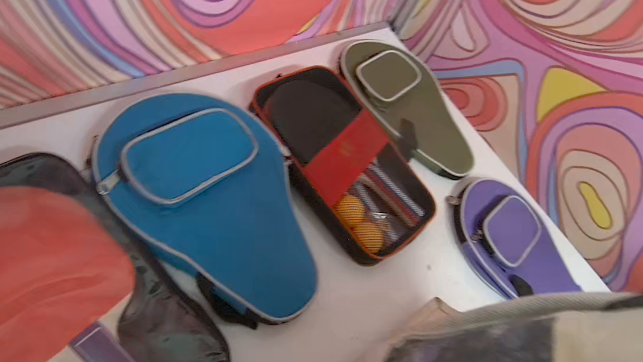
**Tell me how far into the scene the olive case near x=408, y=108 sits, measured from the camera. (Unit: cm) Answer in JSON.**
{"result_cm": 68.4}

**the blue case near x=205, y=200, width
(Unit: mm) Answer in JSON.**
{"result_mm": 189}

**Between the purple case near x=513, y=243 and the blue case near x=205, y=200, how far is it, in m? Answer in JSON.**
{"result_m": 0.460}

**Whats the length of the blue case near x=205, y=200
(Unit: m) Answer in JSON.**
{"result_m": 0.286}

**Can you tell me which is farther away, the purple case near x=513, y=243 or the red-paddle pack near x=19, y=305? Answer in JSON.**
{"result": "purple case"}

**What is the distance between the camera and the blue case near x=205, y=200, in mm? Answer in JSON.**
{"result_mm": 431}

